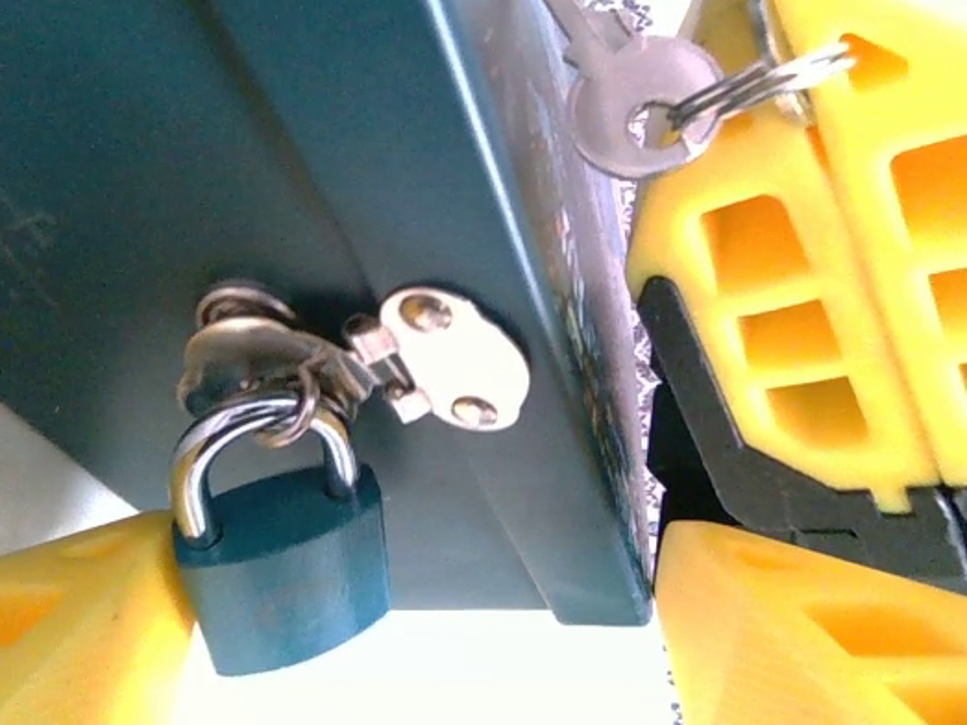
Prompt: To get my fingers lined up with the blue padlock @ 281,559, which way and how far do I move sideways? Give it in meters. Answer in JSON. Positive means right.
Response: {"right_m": -0.016}

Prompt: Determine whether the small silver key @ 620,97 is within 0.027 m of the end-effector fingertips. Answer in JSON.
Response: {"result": false}

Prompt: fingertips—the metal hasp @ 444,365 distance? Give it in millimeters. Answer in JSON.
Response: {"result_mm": 33}

